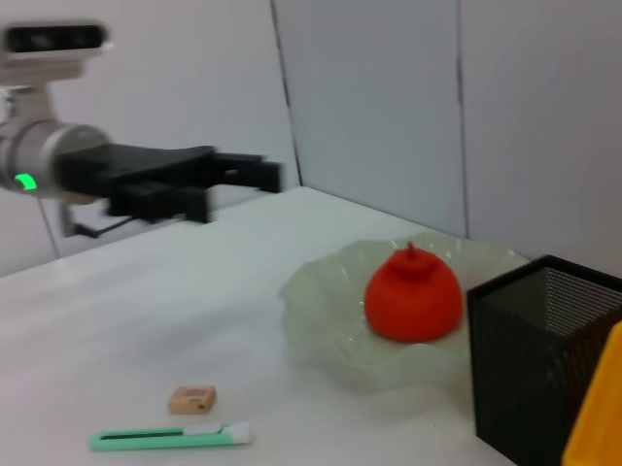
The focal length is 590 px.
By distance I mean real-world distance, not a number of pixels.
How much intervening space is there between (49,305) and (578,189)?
0.594m

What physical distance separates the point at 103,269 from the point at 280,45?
445mm

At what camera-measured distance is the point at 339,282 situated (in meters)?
0.567

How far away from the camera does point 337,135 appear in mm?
882

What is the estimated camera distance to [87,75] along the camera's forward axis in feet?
2.706

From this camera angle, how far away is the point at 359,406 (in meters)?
0.442

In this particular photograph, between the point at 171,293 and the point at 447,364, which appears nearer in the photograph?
the point at 447,364

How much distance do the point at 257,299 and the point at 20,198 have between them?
1.347 feet

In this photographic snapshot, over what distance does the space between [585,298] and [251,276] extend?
0.410 m

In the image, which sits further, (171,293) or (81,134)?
(171,293)

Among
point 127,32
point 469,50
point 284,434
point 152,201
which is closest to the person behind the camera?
point 152,201

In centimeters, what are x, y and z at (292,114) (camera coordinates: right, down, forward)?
(-4.2, -20.2, 98.6)

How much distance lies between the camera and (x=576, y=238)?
0.567 metres

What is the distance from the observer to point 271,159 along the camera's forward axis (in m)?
0.996

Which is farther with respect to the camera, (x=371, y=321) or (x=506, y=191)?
(x=506, y=191)

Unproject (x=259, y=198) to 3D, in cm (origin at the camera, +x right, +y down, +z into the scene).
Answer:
(-9.8, -6.1, 99.1)

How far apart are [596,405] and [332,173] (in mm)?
683

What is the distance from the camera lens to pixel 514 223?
629mm

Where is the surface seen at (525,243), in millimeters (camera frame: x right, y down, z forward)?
(220, 9, 625)

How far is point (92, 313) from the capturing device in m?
0.667

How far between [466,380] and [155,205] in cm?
26.3

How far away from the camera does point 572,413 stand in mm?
319

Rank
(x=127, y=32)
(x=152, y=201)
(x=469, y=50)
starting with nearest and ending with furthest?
1. (x=152, y=201)
2. (x=469, y=50)
3. (x=127, y=32)
